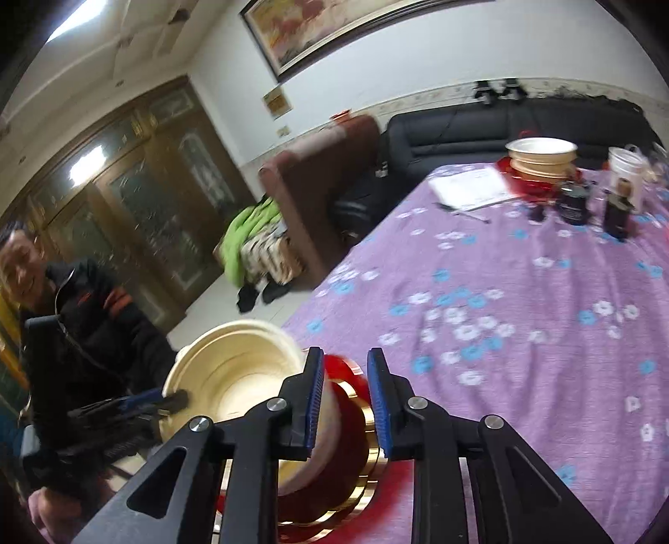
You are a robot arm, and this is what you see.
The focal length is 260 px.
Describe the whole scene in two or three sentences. Dark gripper fingers with blue inner edges reach in from the bottom of the view, near a cream bowl and red dishes with gold-coloured rims beside a table with a purple flowered cloth. More bowls, dark jars and a white sheet of paper sit on the table, with a black sofa behind it. A smiling person in a dark jacket is at the left, in front of brown doors, and a framed picture hangs on the white wall.
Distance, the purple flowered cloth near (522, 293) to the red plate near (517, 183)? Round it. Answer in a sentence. The straight-line distance between the purple flowered cloth near (522, 293) and the red plate near (517, 183) is 25 cm.
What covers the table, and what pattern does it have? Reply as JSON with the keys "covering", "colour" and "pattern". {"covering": "tablecloth", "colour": "purple", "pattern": "white and blue flowers"}
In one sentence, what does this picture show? A gripper is close to a cream bowl and red dishes beside a cloth-covered table in an indoor room, with a person at the left and a black sofa in the background.
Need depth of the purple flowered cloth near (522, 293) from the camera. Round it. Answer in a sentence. Relative to the camera, the purple flowered cloth near (522, 293) sits at a depth of 25 cm.
